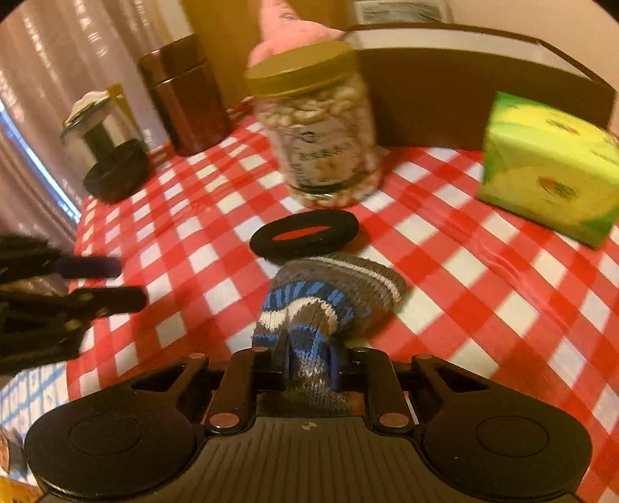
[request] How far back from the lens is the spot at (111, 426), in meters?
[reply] It's roughly 0.046 m from the lens.
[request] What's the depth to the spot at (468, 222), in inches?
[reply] Its depth is about 8.5 in.
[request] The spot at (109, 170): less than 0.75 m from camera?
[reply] Yep
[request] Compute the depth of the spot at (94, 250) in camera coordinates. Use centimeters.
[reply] I'd estimate 32.9 cm.
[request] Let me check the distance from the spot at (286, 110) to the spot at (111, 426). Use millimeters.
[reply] 213 mm or so.
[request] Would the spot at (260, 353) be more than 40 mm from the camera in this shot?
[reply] Yep
